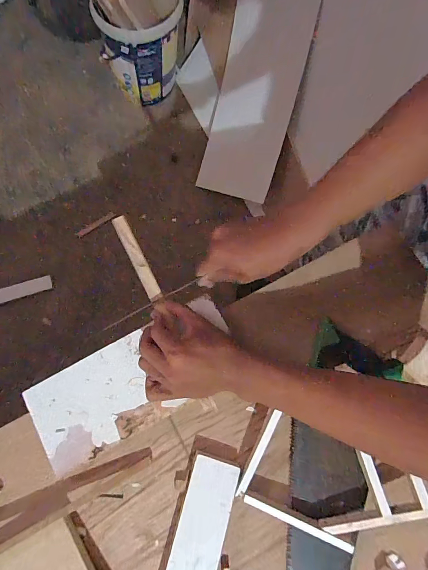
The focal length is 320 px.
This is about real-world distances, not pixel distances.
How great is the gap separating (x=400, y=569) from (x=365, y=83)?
1150 mm

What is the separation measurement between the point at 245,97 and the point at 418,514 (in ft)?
4.280

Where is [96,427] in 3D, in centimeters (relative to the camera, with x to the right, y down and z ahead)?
(-15.7, 18.2, 40.1)

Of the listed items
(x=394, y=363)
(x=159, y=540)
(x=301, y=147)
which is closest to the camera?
(x=159, y=540)

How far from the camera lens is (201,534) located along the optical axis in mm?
395

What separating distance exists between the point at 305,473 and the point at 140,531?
0.225 m

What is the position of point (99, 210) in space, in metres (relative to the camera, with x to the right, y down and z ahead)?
(-0.486, -0.313, 1.234)

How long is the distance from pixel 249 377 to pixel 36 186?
50.34 inches

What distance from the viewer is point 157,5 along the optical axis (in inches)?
40.22

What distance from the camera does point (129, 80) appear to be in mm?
1168

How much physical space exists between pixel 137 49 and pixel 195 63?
0.873 feet

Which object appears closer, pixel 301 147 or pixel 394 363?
pixel 394 363

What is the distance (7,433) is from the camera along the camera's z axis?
1.317 ft

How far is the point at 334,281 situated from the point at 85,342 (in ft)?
1.208

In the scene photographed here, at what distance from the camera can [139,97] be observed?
1246mm

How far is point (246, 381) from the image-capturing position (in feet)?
1.241

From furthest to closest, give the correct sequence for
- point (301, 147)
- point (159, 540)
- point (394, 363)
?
point (301, 147), point (394, 363), point (159, 540)

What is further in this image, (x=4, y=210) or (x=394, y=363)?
(x=4, y=210)

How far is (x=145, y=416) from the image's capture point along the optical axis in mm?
410

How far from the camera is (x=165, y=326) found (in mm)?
394

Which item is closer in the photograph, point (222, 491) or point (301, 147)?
point (222, 491)

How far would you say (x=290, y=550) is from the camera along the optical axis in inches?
16.58

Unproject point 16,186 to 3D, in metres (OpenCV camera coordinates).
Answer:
(-0.844, -0.424, 1.214)
